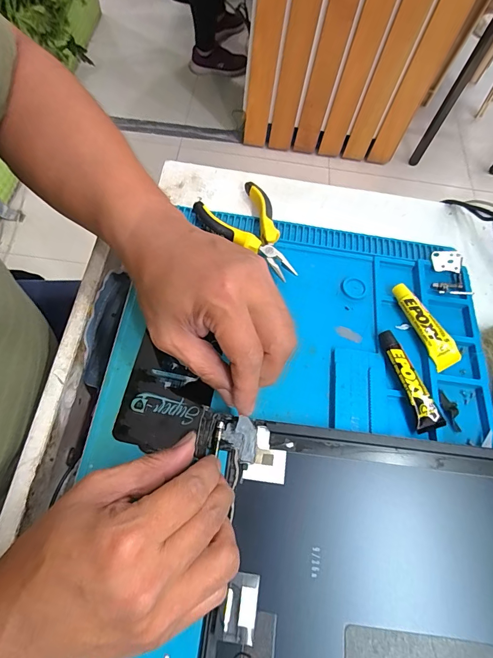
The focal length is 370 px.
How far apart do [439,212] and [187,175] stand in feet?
0.920

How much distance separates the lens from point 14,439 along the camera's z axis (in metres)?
0.296

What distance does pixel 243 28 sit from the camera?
1803 millimetres

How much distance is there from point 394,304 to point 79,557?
0.309 meters

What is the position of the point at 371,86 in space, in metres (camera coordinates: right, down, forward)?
(0.443, -0.857, 1.306)

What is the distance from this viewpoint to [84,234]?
4.044 feet

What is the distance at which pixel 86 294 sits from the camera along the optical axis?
35.2 cm

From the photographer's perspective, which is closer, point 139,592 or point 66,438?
point 139,592

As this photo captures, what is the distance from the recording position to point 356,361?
1.042 ft

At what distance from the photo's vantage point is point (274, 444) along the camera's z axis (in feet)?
0.930

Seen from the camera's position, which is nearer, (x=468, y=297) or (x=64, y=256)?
(x=468, y=297)

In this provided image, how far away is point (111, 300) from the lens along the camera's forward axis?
0.381 meters

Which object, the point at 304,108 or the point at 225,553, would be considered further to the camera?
the point at 304,108

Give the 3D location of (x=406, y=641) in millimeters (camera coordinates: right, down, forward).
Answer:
(99, 194, 230)

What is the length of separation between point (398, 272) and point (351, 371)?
123mm

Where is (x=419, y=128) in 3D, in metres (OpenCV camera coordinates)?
(0.784, -0.910, 1.677)

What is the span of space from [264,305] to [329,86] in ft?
4.758

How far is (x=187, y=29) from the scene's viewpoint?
1752mm

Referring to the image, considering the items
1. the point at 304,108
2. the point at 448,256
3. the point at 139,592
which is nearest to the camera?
the point at 139,592

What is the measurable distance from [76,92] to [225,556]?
0.366 metres

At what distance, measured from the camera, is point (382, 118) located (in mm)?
1395

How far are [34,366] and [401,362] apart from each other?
12.15 inches

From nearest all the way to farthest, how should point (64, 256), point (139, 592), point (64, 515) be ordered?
point (139, 592), point (64, 515), point (64, 256)
